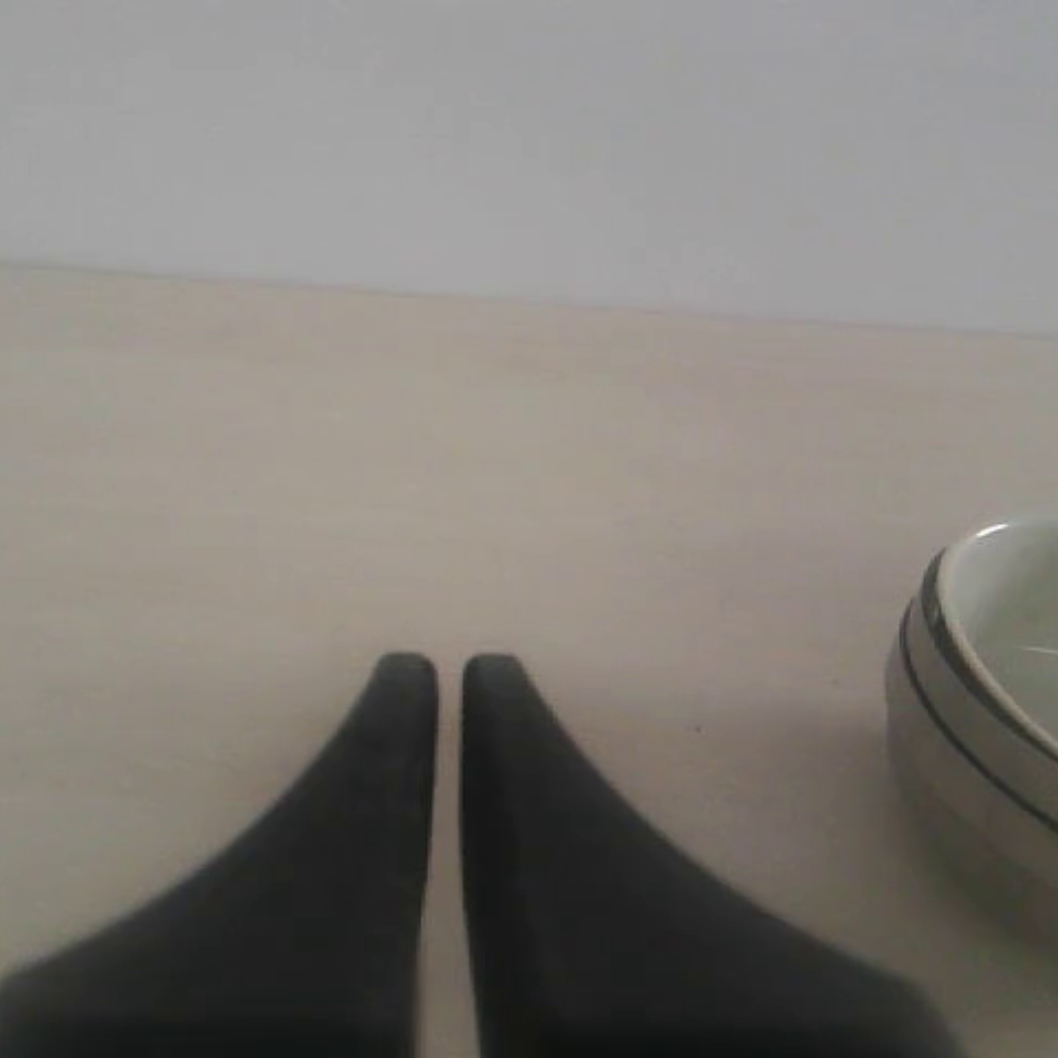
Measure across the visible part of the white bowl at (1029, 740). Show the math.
Physical size ≈ 12.2 cm
Endpoints: (1029, 521), (1029, 926)
Size in pixels = 926 - 521 = 405 px
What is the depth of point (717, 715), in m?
0.39
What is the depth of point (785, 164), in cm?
65.3
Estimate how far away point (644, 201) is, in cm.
66.2
